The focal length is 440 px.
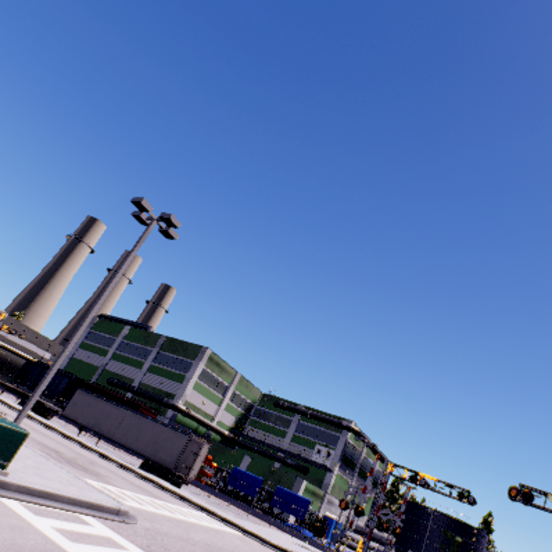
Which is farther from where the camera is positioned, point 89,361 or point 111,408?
point 89,361

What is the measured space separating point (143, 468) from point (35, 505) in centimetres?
2508

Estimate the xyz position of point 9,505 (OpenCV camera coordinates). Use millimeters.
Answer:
(-5840, 5110, 10148)

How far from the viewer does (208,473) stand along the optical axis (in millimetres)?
48762

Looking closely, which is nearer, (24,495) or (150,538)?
(24,495)

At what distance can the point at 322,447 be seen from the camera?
201 feet

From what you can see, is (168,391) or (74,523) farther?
(168,391)

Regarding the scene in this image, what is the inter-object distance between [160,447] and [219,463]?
1033 inches

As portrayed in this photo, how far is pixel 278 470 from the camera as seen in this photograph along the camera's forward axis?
53.8 meters

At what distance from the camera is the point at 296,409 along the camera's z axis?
6457 cm

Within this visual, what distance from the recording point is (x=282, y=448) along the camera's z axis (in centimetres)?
6017

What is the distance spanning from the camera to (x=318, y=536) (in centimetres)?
4936

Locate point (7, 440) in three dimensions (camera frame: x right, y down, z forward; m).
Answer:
(-6.58, 4.11, 11.44)

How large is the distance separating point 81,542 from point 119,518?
14.0ft

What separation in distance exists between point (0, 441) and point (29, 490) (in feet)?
4.71

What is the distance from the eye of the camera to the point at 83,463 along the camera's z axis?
23434 millimetres

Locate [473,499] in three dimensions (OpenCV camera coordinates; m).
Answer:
(16.55, 18.71, 35.01)

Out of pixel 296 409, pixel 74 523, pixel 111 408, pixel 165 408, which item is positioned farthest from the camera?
pixel 296 409

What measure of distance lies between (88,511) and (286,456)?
51701mm

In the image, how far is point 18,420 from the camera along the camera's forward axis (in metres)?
15.7

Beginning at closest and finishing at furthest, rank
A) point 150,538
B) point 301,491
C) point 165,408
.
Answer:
point 150,538 → point 301,491 → point 165,408

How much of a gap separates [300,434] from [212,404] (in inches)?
533

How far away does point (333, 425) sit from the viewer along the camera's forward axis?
200ft
